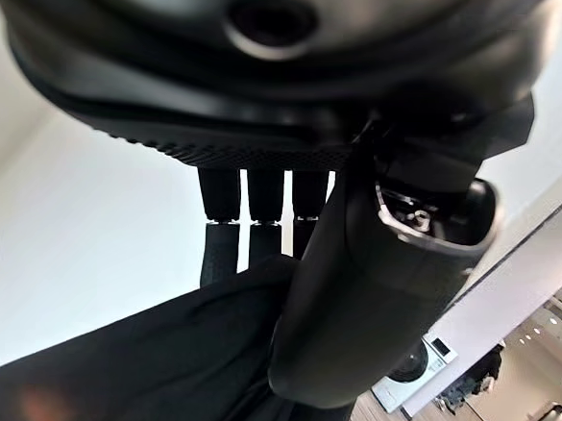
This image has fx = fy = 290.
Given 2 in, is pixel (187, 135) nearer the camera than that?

No

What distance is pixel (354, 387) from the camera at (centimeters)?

That's 9 cm.

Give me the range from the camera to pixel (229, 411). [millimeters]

That's 93 mm.

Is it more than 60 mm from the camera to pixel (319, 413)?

Yes

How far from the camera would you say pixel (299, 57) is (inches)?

Its depth is about 2 in.

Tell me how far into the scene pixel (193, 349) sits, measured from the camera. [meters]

The camera is 0.10 m from pixel (193, 349).

